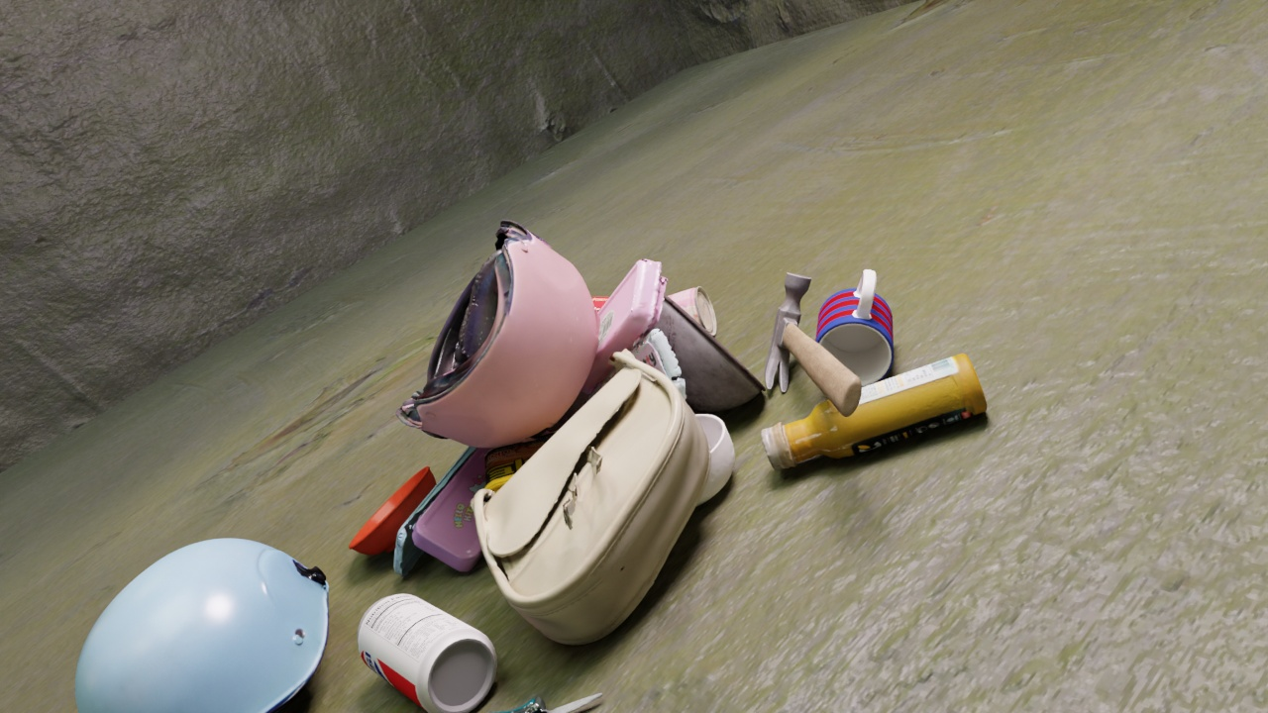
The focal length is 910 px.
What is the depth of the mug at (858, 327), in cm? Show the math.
Edge pixels: (864, 269), (864, 386)
Physical size: about 11.4 cm
Apparent size = 386 - 269 = 117 px
Depth = focal length * physical size / apparent size = 910 * 11.4 / 117 = 88.7 cm
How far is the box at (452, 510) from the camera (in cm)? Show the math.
Edge pixels: (395, 571), (548, 432)
Physical size: about 22.6 cm
Apparent size = sqrt((548 - 395)^2 + (571 - 432)^2) = 207 px
Depth = focal length * physical size / apparent size = 910 * 22.6 / 207 = 99.4 cm
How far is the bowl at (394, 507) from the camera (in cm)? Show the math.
Edge pixels: (432, 473), (360, 553)
Physical size: about 12.0 cm
Apparent size = sqrt((432 - 360)^2 + (553 - 473)^2) = 108 px
Depth = focal length * physical size / apparent size = 910 * 12.0 / 108 = 101.1 cm
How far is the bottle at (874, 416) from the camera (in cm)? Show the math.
Edge pixels: (766, 454), (980, 383)
Physical size: about 19.5 cm
Apparent size = sqrt((980 - 766)^2 + (454 - 383)^2) = 225 px
Depth = focal length * physical size / apparent size = 910 * 19.5 / 225 = 78.9 cm
